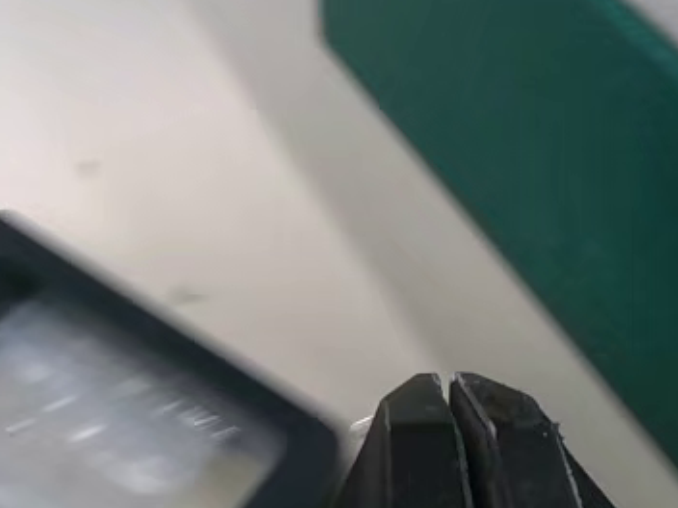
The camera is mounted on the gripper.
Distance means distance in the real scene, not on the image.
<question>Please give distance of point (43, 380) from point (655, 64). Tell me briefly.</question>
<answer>It's about 10.4 cm.</answer>
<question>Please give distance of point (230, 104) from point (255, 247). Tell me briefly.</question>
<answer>It's about 4.0 cm.</answer>
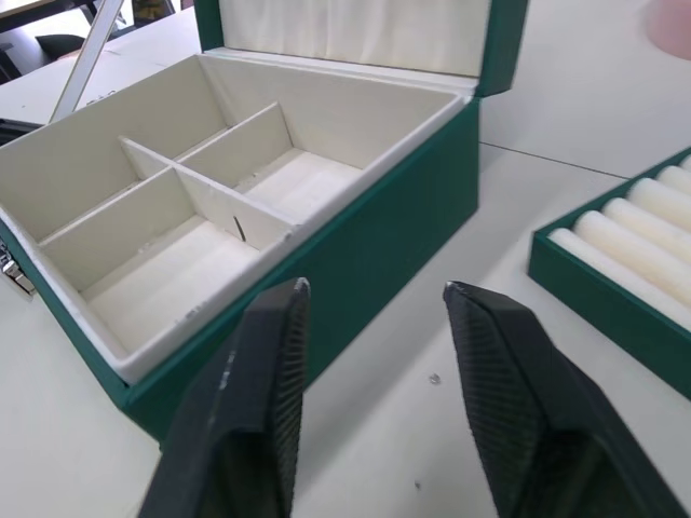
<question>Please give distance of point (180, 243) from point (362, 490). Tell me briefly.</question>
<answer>It's about 16.8 cm.</answer>
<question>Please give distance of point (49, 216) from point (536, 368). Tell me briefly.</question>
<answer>It's about 30.5 cm.</answer>
